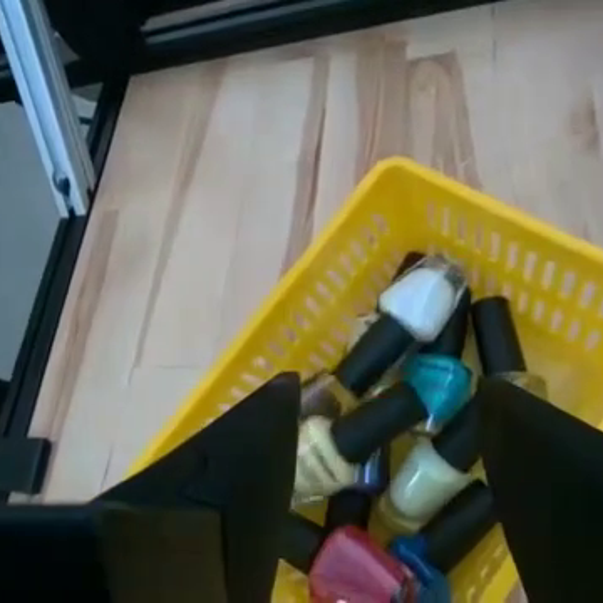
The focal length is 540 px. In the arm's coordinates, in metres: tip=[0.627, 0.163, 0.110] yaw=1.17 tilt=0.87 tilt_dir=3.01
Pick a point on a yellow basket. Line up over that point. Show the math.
Yellow basket: pixel (602, 312)
Spot straight below the gripper: (445, 470)
Error right in the picture ≈ 0.056 m
Error up in the picture ≈ 0.045 m
Picture right, in the arm's axes = (cos(yaw), sin(yaw)) = (cos(1.17), sin(1.17)) = (0.390, 0.921)
Picture up, in the arm's axes = (-sin(yaw), cos(yaw)) = (-0.921, 0.390)
Move = error right · picture right + error up · picture up = 0.056 · (0.390, 0.921) + 0.045 · (-0.921, 0.390) = (-0.020, 0.069) m
Target = tip + move = (0.627, 0.163) + (-0.020, 0.069) = (0.607, 0.232) m
Length of the move = √((-0.020)² + 0.069²) = 0.072 m
Lined up to begin with (within 0.02 m)? 0.072 ≥ 0.02, so no
